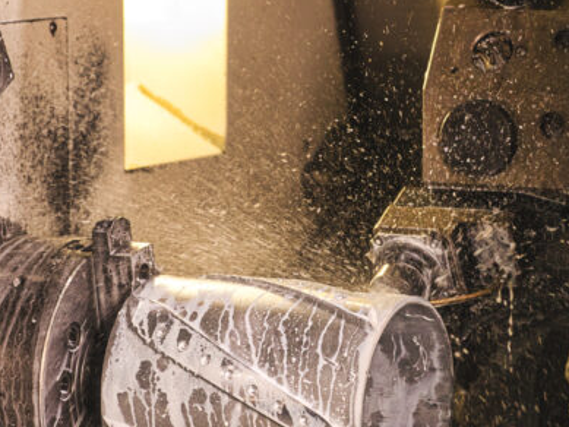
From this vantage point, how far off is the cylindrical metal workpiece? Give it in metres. 1.13 meters
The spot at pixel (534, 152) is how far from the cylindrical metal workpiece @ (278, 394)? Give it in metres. 0.42 meters
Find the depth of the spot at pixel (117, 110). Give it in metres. 1.55 meters
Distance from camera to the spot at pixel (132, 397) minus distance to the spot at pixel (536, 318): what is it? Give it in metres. -0.32 meters
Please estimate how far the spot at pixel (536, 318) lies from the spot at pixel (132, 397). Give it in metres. 0.48 meters
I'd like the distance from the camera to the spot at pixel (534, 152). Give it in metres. 1.42 meters
